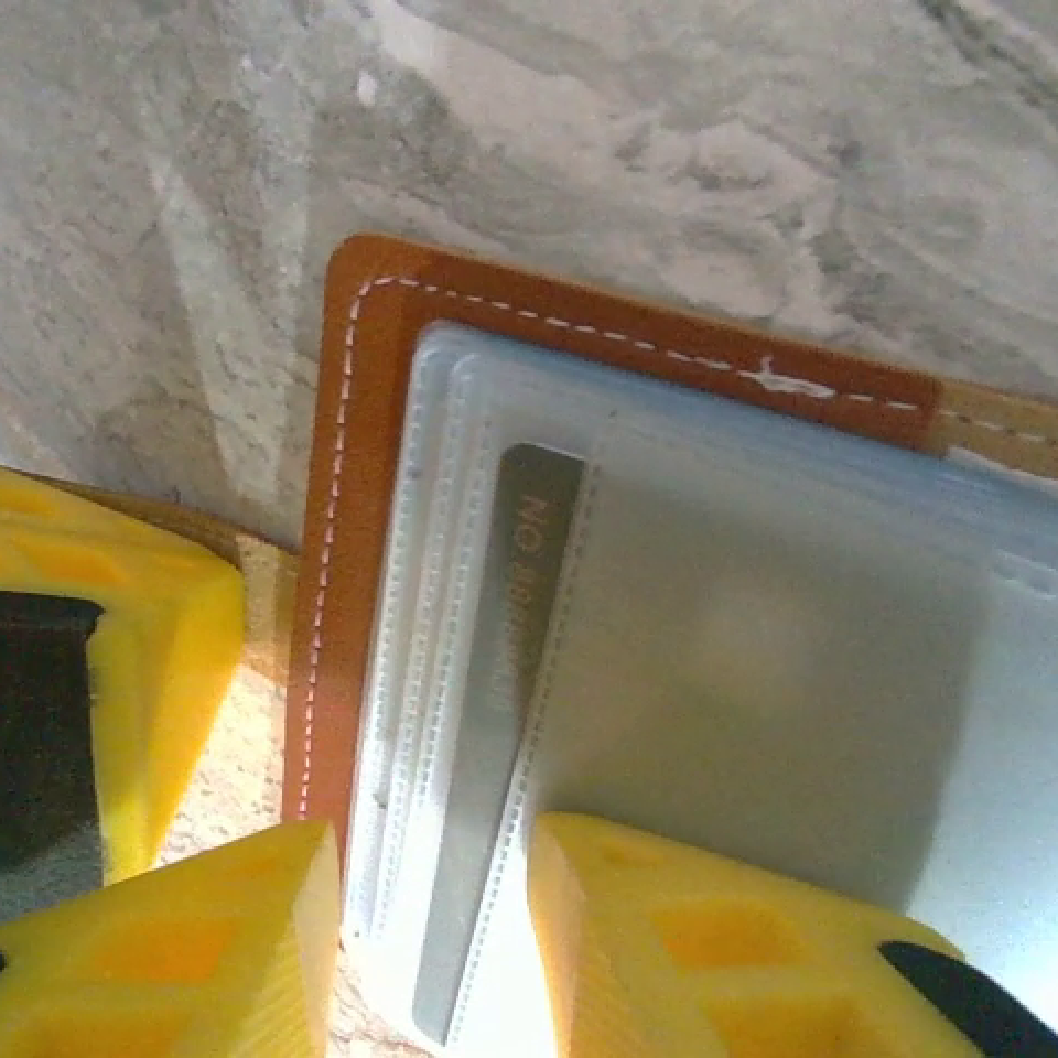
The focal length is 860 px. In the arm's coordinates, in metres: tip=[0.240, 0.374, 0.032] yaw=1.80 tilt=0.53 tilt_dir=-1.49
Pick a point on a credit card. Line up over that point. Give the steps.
Credit card: pixel (501, 662)
Where the gripper would land: (478, 810)
Offset right in the picture ≈ 0.003 m
Offset up in the picture ≈ 0.021 m
Picture right, in the arm's axes = (cos(yaw), sin(yaw)) = (cos(1.80), sin(1.80)) = (-0.227, 0.974)
Picture up, in the arm's axes = (-sin(yaw), cos(yaw)) = (-0.974, -0.227)
Move = offset right × picture right + offset up × picture up = 0.003 × (-0.227, 0.974) + 0.021 × (-0.974, -0.227) = (-0.021, -0.002) m
Target = tip + move = (0.240, 0.374) + (-0.021, -0.002) = (0.219, 0.372) m
Length of the move = √((-0.021)² + (-0.002)²) = 0.021 m
Already lined up (within 0.02 m)? 0.021 ≥ 0.02, so no
